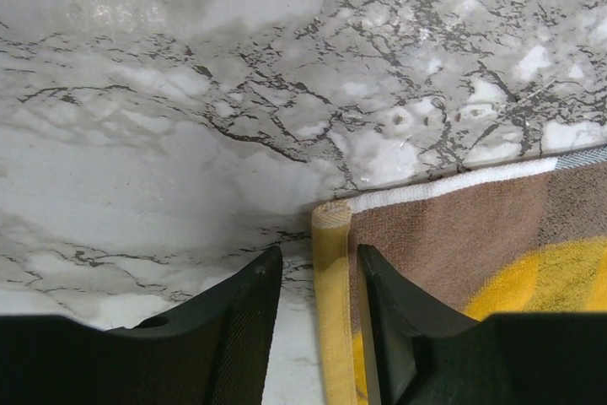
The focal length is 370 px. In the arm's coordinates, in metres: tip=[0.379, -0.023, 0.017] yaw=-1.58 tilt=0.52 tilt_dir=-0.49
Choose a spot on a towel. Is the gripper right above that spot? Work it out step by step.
Towel: pixel (547, 234)
Where the gripper would land: (317, 251)
Offset right in the image ≈ 0.121 m
Offset up in the image ≈ -0.011 m, after correcting for the viewing angle (in raw pixels, the point is above the landing spot)
Image right, in the arm's axes = (cos(yaw), sin(yaw)) = (cos(-1.58), sin(-1.58)) = (-0.009, -1.000)
Image up, in the arm's axes = (-sin(yaw), cos(yaw)) = (1.000, -0.009)
Move = offset right × image right + offset up × image up = 0.121 × (-0.009, -1.000) + (-0.011) × (1.000, -0.009) = (-0.012, -0.121) m
Goal = tip + move = (0.379, -0.023) + (-0.012, -0.121) = (0.367, -0.144) m
Distance to move = √((-0.012)² + (-0.121)²) = 0.122 m
Lined up (within 0.02 m)? 0.122 ≥ 0.02, so no
